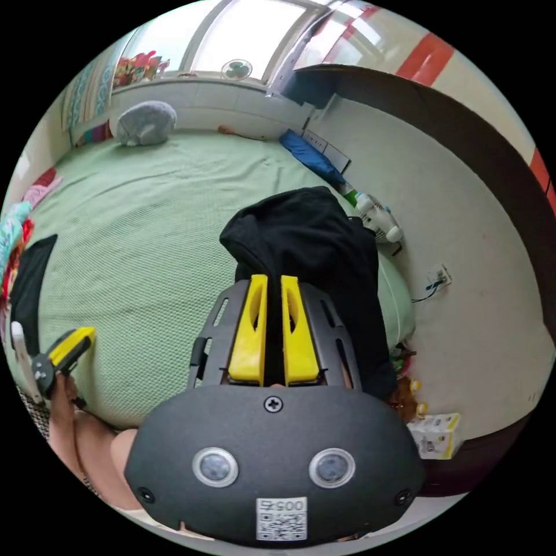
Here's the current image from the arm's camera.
Q: Does the camera see pixel (380,198) from a shorter distance than pixel (318,149)?
A: yep
Q: Measure how far pixel (380,198) and pixel (318,149) are from each other. (in meters) A rough figure will do.
A: 0.70 m
Q: State how much farther from the camera pixel (380,197) is than pixel (353,226). (in meters) A rough figure will do.
A: 0.47 m
Q: camera to pixel (189,317) distance pls
(in meters) A rough figure will do.
A: 0.26 m
